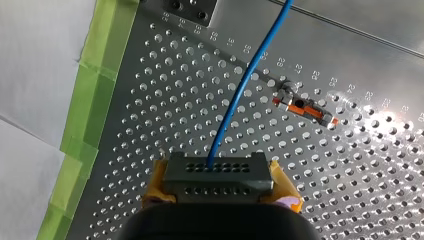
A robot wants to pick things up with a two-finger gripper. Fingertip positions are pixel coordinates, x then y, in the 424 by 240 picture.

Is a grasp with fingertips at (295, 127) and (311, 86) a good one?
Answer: Yes

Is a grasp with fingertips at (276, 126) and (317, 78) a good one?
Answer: Yes

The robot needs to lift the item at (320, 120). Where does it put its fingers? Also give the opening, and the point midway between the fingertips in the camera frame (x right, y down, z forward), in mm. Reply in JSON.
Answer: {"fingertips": [[289, 125], [312, 83]], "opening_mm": 32, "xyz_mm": [60, -16, 206]}

